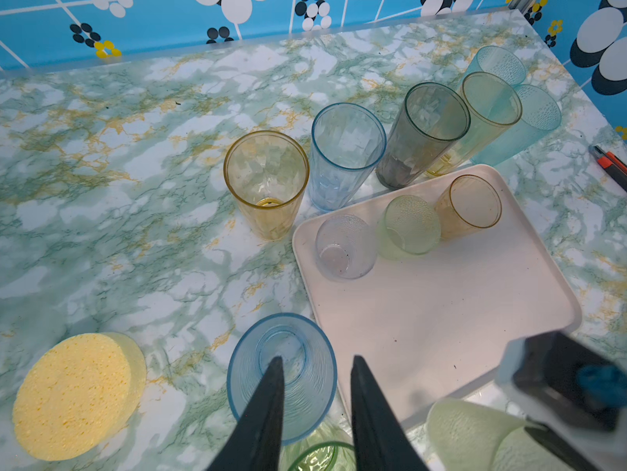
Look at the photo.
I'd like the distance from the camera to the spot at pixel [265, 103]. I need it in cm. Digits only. 44.9
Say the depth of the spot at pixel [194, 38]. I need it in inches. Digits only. 19.0
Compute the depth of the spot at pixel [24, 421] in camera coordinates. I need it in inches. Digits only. 10.3
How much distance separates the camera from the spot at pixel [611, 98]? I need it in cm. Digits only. 56.3
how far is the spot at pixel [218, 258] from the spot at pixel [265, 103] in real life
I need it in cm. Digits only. 26.3
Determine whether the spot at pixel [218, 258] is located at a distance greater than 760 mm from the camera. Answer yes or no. no
